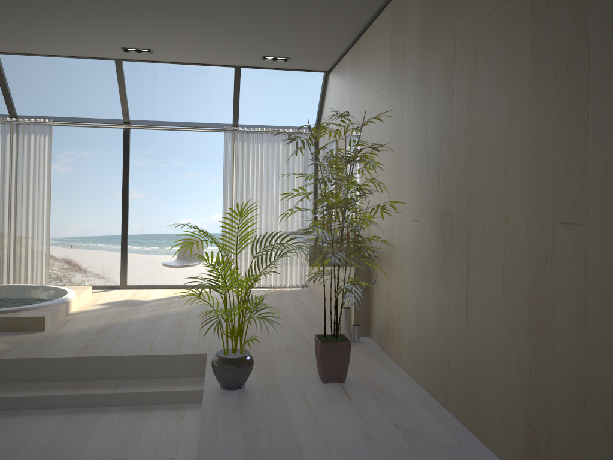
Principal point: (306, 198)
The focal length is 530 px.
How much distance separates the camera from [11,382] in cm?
374

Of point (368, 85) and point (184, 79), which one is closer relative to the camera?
point (368, 85)

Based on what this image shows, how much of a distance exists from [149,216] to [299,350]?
13.5 meters

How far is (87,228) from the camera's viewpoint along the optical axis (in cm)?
1597

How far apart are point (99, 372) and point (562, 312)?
318cm

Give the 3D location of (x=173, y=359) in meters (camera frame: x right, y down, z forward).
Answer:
(-0.98, 1.19, 3.92)

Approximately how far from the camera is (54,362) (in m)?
3.79

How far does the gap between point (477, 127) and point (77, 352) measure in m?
3.22

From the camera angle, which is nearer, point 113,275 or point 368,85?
point 368,85

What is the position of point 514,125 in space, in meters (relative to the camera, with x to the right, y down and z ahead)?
(0.92, -0.32, 2.34)

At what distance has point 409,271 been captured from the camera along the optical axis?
361 cm

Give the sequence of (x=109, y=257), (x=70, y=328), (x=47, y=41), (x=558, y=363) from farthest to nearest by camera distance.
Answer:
1. (x=109, y=257)
2. (x=47, y=41)
3. (x=70, y=328)
4. (x=558, y=363)

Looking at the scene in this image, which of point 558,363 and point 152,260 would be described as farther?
point 152,260

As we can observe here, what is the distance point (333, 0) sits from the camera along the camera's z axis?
166 inches

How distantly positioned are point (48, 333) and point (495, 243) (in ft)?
12.4

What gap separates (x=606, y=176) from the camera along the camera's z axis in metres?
1.77

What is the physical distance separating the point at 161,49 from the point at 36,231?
2786 millimetres

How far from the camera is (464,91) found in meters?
2.82

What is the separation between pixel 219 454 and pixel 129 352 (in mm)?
1825

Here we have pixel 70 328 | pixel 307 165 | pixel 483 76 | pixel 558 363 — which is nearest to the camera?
pixel 558 363

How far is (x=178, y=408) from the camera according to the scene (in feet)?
11.7

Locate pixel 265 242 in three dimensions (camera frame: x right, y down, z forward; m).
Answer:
(-0.26, 0.28, 3.31)

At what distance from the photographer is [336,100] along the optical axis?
6072 millimetres
